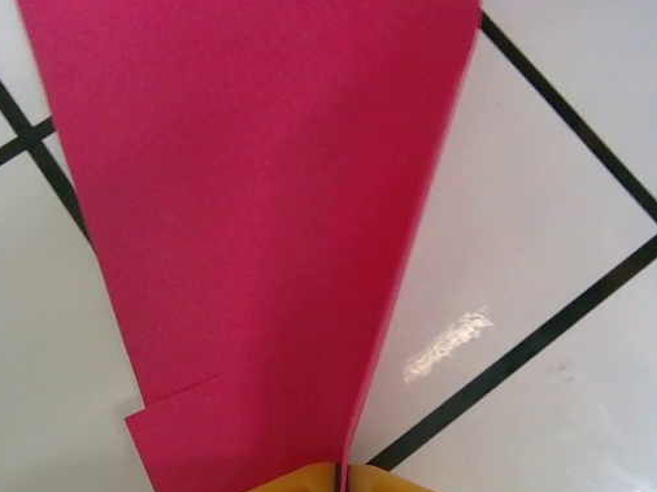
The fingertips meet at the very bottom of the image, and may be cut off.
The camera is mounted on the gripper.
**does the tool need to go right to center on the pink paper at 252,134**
No.

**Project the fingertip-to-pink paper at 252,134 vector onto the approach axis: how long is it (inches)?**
1.8

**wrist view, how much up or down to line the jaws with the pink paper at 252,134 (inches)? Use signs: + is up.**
2.2

